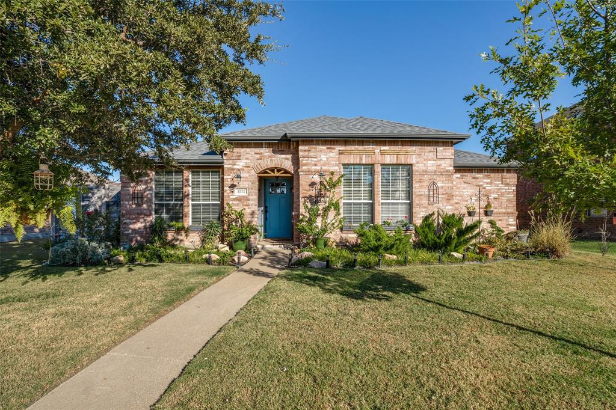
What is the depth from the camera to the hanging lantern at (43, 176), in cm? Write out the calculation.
Edges: (43, 163), (43, 190)
Real size across the line of sight ≈ 34.7 cm
Size in pixels = 190 - 163 = 27 px
Focal length ≈ 270 px
Distance from the camera = focal length × real size / size in pixels = 270 × 34.7 / 27 = 347.0 cm
